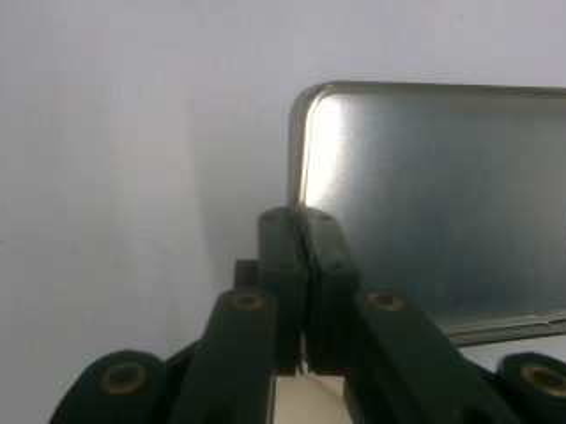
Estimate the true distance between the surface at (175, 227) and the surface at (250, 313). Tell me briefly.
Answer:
It comes to 3.9 inches.
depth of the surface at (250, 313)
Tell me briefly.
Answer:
Its depth is about 2.6 inches.
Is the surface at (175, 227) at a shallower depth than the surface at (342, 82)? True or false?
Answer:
True
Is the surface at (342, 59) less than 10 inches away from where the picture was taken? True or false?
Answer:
True
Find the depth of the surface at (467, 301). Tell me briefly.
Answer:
6.9 inches from the camera.
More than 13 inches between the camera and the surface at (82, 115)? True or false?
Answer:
False
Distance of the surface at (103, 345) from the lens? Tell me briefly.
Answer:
5.6 inches, roughly.
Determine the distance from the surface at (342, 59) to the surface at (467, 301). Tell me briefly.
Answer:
They're about 4.9 inches apart.
